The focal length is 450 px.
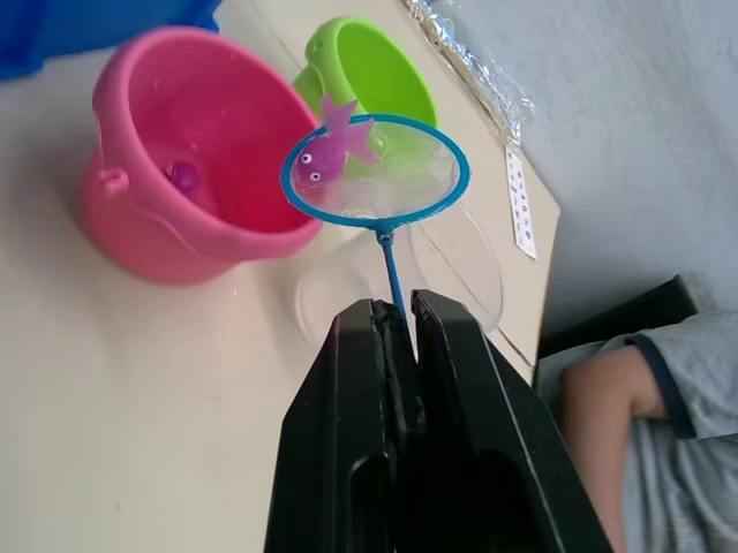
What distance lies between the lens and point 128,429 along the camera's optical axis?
0.741ft

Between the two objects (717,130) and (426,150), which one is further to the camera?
(717,130)

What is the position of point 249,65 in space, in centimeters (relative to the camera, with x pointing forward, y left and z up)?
(22.8, 6.0, 10.4)

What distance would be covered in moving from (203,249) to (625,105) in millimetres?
782

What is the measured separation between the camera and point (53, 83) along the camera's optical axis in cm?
25.1

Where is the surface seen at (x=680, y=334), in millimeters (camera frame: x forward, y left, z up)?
(726, -507, -102)

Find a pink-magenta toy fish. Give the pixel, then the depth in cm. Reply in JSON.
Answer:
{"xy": [329, 150], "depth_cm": 19.7}

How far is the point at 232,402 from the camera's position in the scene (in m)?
0.26

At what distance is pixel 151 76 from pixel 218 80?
34 mm

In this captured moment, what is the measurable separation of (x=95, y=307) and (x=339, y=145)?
5.91 inches

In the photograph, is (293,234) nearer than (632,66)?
Yes

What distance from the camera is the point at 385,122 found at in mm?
207

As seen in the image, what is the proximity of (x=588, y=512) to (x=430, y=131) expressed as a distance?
176 millimetres

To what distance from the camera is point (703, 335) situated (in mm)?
703

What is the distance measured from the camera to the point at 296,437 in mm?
63

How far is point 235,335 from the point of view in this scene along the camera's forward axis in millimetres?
279

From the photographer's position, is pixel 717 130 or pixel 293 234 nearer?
pixel 293 234

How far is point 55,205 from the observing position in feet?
0.76

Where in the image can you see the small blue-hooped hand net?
(374, 168)
